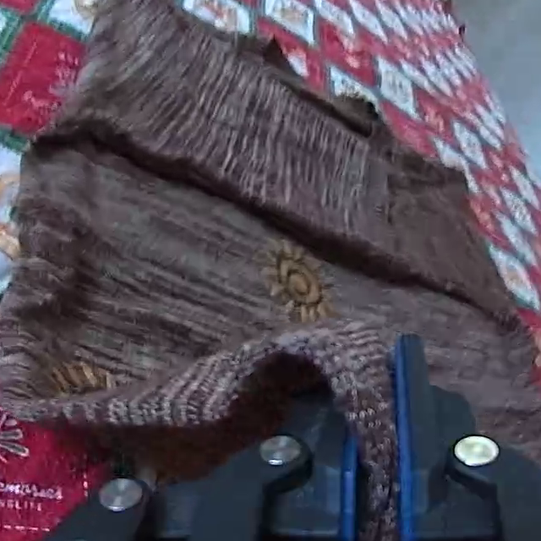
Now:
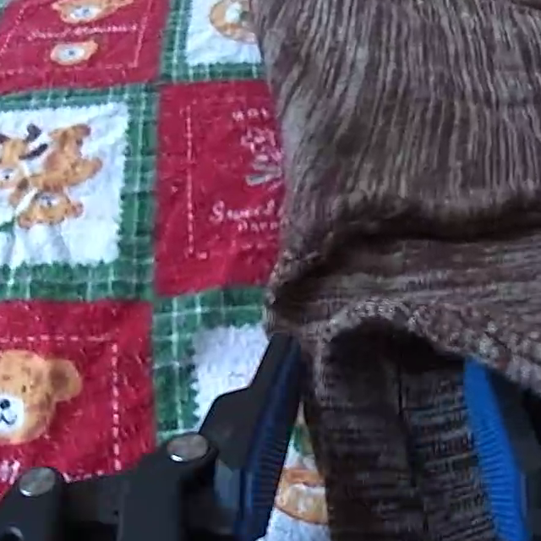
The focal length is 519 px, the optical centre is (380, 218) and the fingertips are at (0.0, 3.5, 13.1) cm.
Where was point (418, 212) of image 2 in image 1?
[126, 139]
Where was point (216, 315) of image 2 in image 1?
[2, 138]
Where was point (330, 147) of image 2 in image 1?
[100, 90]
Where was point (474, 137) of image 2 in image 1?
[185, 127]
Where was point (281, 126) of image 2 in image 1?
[81, 70]
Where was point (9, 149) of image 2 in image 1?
out of view
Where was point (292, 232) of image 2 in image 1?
[57, 116]
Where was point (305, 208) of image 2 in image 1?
[71, 108]
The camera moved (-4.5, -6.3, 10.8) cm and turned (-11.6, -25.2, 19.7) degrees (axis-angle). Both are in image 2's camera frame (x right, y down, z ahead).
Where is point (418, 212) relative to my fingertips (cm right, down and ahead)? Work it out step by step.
In image 1: (126, 139)
Lens distortion: noticeable, but triangulation still works here
With the camera's turn undone = (126, 139) rotated by (11.6, 25.2, -19.7) degrees = (337, 90)
Disparity in y = 90 - 212 = -122 px
Pixels from centre = 90 - 218 = -128 px
Depth = (focal length * move down - pixels from centre * move ahead) / disparity = (519 * (-6.3) - (-128) * 10.8) / (-122) = (-3269.7 - (-1382.4)) / (-122) = -1887.3 / (-122) = 15.5 cm
Right of the camera = (x - centre x) * depth / focal length = (418 - 380) * 15.5 / 519 = 1.1 cm
Down from the camera = (y - centre y) * depth / focal length = (212 - 218) * 15.5 / 519 = -0.2 cm
From the fingertips = (right, down, depth) - fingertips = (1.1, -0.2, 15.5) - (0.0, 3.5, 13.1) = (1.1, -3.7, 2.4) cm
Would closing now pinch that exact spot? no
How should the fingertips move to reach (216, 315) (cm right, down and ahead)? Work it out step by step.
In image 1: (2, 138)
Lens distortion: too large to triangulate
Depth by eye: about 13.9 cm
Right of the camera: about -4.6 cm
Down from the camera: about 2.7 cm
From the fingertips = (right, down, depth) - fingertips = (-4.6, 2.7, 13.9) - (0.0, 3.5, 13.1) = (-4.6, -0.8, 0.8) cm
Would closing now pinch that exact spot? maybe
